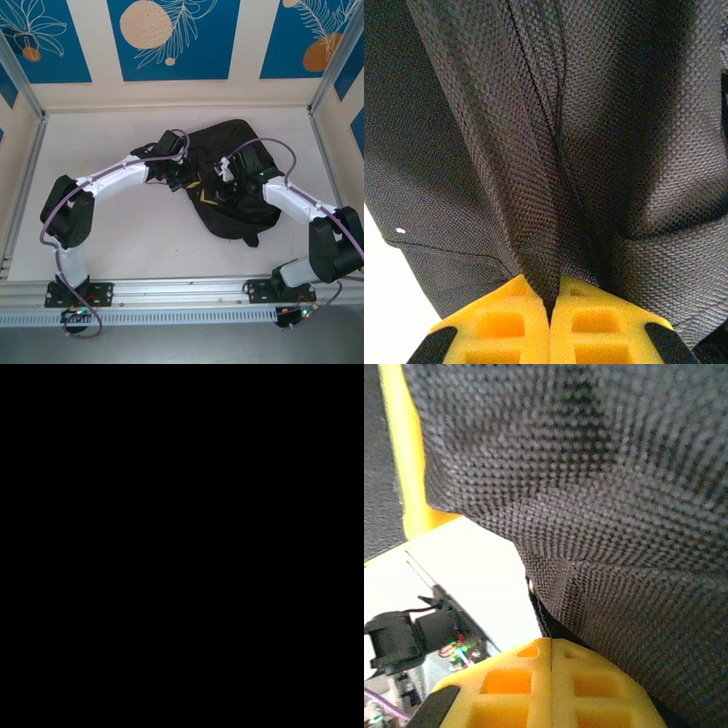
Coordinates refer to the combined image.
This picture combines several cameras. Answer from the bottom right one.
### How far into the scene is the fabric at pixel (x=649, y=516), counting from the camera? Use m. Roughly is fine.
0.04 metres

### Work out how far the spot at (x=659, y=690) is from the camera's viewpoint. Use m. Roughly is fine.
0.06 metres

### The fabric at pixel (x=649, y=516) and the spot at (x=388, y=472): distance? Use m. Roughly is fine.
0.05 metres

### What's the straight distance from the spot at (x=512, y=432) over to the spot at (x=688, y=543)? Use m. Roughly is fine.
0.03 metres

